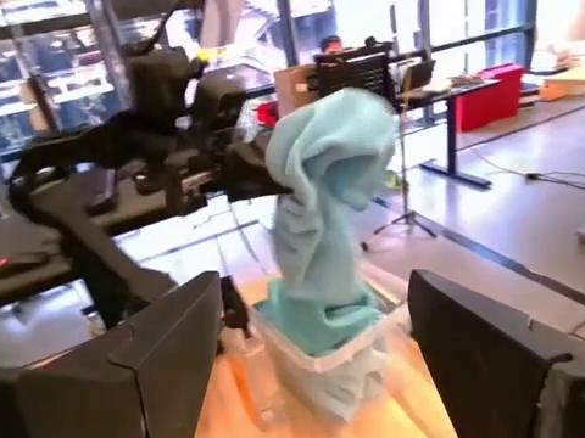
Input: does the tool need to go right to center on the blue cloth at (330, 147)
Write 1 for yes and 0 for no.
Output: 1
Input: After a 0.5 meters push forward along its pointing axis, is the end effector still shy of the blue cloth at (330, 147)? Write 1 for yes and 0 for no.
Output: 0
